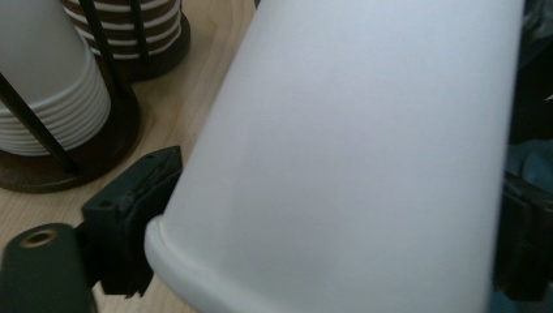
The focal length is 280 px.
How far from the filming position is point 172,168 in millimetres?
81

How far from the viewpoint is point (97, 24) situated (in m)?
0.158

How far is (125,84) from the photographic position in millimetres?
212

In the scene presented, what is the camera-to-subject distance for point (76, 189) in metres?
0.183

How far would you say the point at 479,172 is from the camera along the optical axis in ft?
0.173

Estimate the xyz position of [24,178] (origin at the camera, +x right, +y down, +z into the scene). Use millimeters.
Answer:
(-153, 13, 170)

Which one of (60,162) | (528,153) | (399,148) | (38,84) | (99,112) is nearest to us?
(399,148)

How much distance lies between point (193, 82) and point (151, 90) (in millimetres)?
35

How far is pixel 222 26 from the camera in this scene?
290mm

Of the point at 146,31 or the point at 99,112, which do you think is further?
the point at 146,31

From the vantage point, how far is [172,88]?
0.239m

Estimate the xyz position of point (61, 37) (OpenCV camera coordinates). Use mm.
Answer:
(-109, -61, 143)

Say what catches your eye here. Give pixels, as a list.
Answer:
- cup (365, 131)

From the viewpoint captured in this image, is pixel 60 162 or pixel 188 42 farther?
pixel 188 42

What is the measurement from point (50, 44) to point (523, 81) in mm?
413

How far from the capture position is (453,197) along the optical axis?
52 mm

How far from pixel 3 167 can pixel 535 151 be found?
443mm
